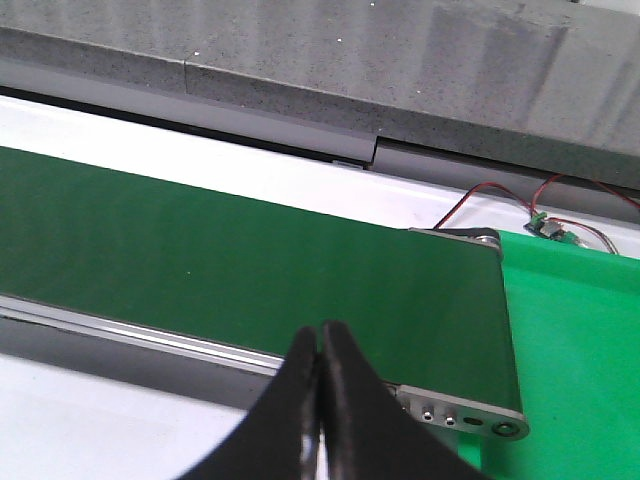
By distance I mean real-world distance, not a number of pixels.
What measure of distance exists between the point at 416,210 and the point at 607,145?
0.664ft

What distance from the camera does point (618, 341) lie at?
0.428 m

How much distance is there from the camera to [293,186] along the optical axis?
550mm

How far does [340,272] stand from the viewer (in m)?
0.370

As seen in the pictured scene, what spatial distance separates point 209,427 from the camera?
1.121 ft

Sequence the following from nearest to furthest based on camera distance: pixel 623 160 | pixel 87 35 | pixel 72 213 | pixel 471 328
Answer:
1. pixel 471 328
2. pixel 72 213
3. pixel 623 160
4. pixel 87 35

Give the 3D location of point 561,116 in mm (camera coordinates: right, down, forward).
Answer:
(262, -125, 544)

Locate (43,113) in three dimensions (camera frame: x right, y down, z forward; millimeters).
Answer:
(-337, -140, 594)

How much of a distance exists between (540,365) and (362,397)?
373mm

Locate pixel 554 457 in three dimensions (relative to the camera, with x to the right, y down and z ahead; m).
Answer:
(0.160, 0.158, 0.343)

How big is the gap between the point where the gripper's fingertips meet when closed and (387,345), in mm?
216

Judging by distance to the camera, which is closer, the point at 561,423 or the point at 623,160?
the point at 561,423

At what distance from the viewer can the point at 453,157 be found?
558mm

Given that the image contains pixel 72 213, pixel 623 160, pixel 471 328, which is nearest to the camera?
pixel 471 328

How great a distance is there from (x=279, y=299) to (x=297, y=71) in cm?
30.8

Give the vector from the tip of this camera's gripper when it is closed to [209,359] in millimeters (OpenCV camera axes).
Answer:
(-75, 52, 200)

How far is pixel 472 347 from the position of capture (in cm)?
33.0

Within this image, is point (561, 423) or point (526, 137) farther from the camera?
point (526, 137)

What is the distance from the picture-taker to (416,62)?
61.6cm

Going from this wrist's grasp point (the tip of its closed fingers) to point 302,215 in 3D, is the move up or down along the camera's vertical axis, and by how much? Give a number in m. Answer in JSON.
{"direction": "up", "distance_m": 0.044}

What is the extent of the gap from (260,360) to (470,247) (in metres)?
0.198

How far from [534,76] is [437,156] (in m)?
0.188

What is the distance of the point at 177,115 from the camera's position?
58.1 cm

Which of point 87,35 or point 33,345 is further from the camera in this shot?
point 87,35

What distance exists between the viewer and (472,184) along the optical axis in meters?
0.571

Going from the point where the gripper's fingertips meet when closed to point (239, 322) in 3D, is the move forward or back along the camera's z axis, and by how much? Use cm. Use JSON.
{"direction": "forward", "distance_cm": 20.9}

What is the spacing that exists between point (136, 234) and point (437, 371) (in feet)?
0.789
